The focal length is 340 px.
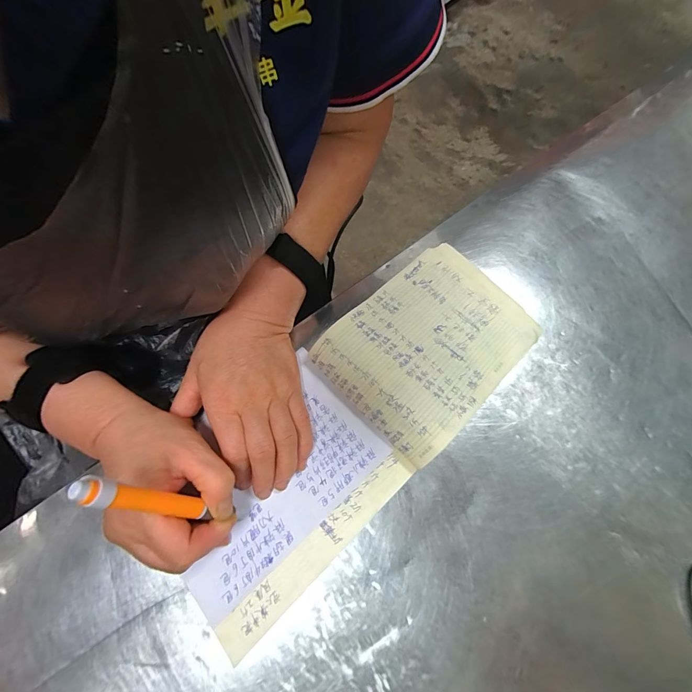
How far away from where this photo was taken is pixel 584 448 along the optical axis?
28.4 centimetres

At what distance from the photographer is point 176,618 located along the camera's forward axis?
23.5cm

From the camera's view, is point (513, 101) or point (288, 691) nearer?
point (288, 691)

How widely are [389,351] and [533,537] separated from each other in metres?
0.182

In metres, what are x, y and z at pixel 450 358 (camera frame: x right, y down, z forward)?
(0.089, 0.011, 0.286)

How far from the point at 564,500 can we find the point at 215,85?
354mm

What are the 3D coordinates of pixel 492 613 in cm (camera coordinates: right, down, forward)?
(10.6, 19.3, 24.4)

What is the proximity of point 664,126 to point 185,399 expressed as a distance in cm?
58.8

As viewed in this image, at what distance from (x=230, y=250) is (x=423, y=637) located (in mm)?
295

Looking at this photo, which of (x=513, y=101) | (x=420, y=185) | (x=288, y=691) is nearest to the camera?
(x=288, y=691)

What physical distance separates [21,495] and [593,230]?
2.036ft

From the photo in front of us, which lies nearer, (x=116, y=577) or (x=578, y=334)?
(x=116, y=577)

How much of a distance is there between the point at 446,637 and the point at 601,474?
176 millimetres

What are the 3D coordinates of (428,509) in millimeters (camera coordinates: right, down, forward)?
(65, 129, 267)

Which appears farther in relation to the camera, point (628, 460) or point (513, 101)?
point (513, 101)

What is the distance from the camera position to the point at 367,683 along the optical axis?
0.749 feet

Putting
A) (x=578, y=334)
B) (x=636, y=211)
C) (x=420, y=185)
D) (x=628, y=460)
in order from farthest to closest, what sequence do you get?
(x=420, y=185)
(x=636, y=211)
(x=578, y=334)
(x=628, y=460)

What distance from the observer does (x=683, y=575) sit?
254mm

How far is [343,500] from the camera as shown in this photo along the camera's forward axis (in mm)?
263

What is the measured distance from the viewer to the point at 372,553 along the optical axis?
257 mm

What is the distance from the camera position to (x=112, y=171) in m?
0.151

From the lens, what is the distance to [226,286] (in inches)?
9.49

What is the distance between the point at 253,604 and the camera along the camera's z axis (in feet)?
0.782
